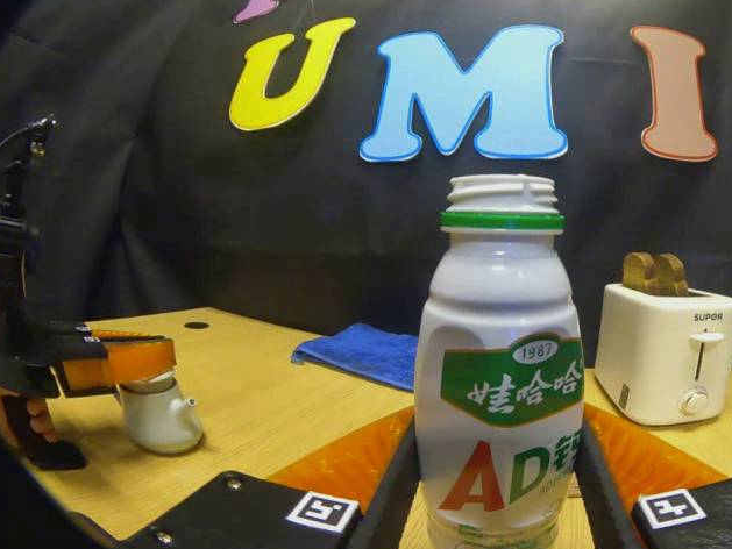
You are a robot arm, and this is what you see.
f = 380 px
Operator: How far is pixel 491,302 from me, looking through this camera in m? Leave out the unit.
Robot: 0.090
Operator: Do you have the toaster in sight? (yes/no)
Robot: Yes
